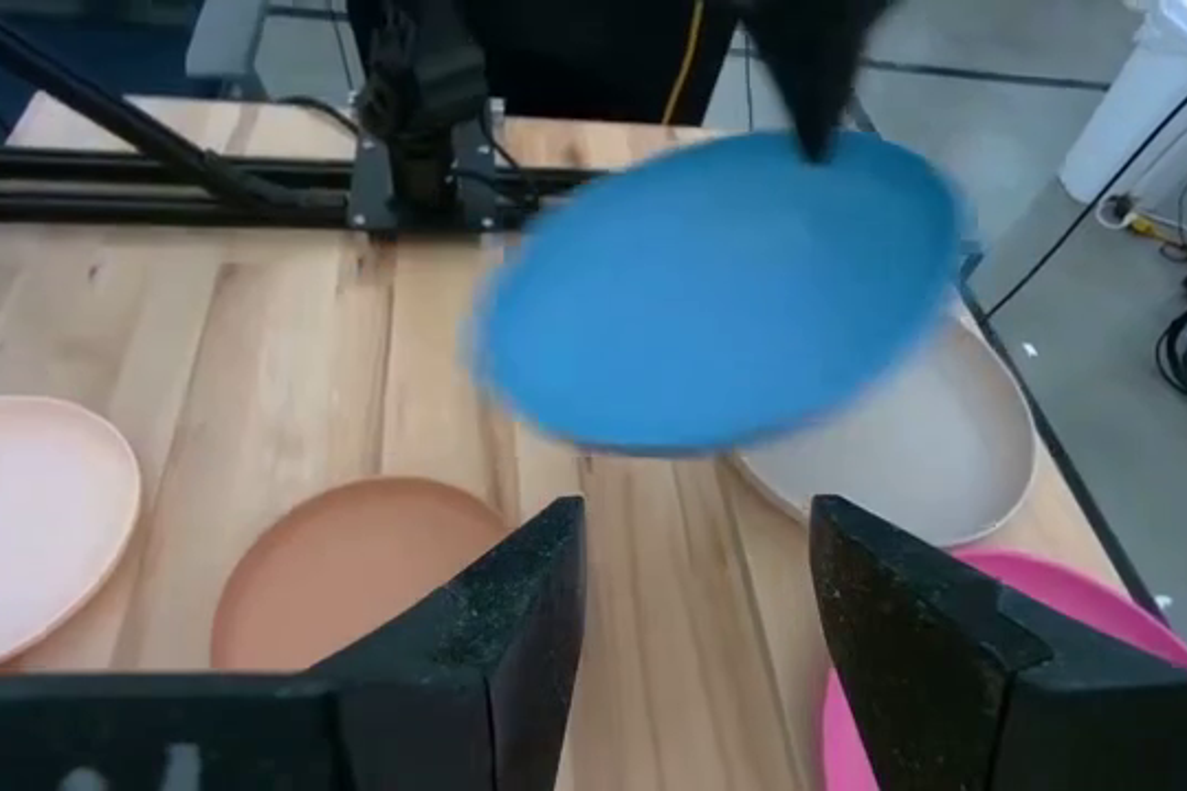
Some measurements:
Prompt: I need the width of the pale blue plate seen at (x=715, y=295). Measure in mm.
Response: 199 mm.

Prompt: Figure out whether the pale blue plate seen at (x=715, y=295) or the orange plate seen at (x=383, y=537) is nearer the camera.
Response: The pale blue plate.

Prompt: Next, the distance between the pale blue plate seen at (x=715, y=295) and the orange plate seen at (x=383, y=537). Measure in mm.
Response: 285 mm.

